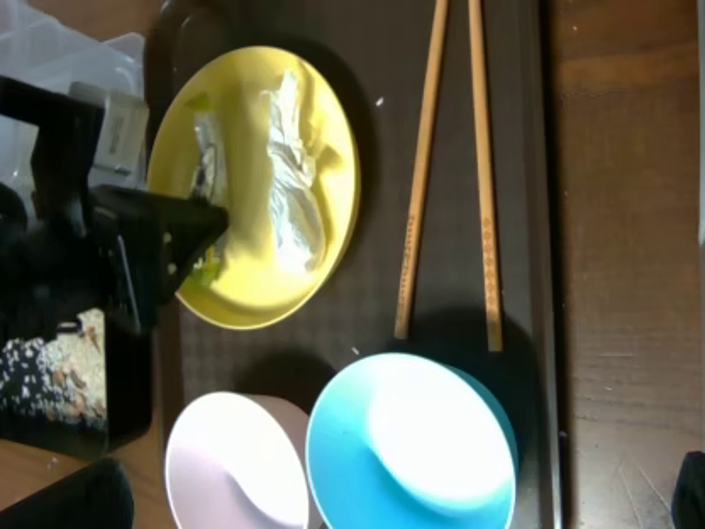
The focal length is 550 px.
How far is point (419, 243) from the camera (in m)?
0.322
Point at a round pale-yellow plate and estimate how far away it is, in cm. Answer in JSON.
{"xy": [255, 294], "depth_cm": 38.3}
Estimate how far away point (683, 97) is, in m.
0.258
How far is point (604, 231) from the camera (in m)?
0.276
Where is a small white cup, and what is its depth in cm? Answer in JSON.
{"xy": [244, 511], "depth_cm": 38.7}
